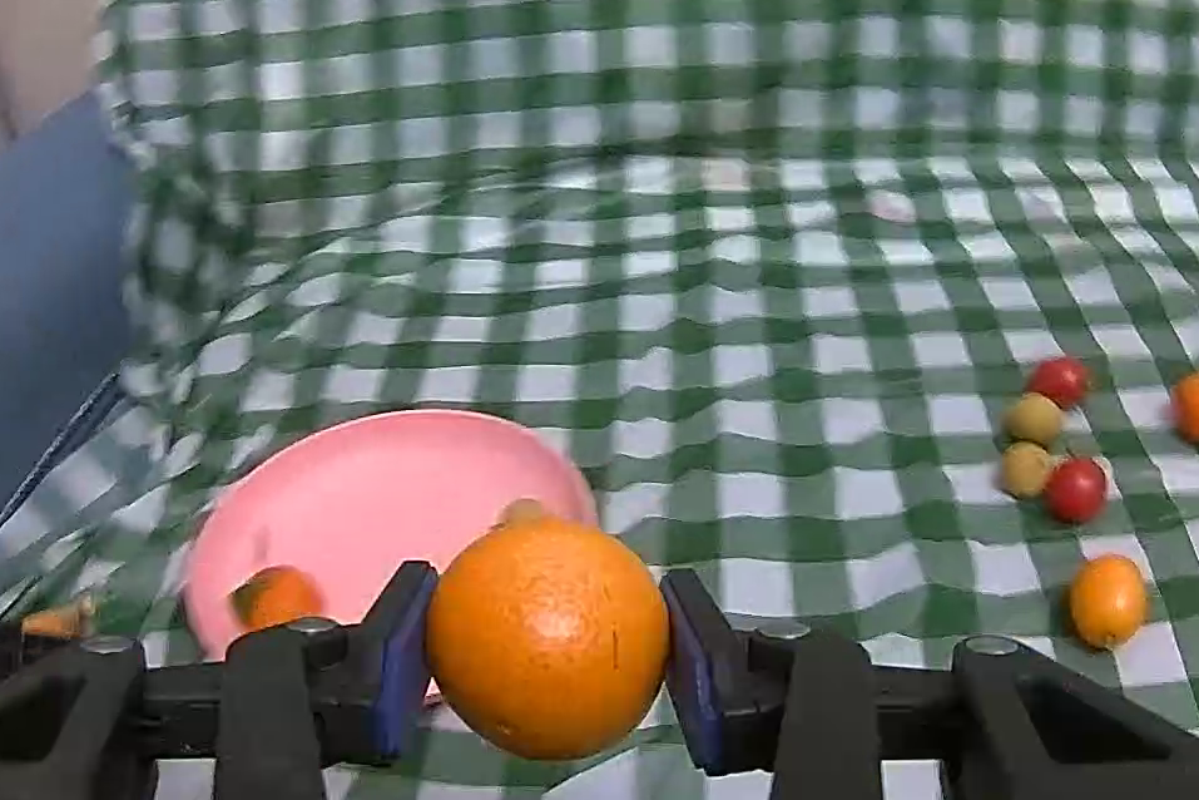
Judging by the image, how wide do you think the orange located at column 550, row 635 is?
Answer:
approx. 3.3 cm
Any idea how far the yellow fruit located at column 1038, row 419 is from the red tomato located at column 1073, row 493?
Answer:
approx. 5.8 cm
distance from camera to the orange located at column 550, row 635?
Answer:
approx. 11.8 cm
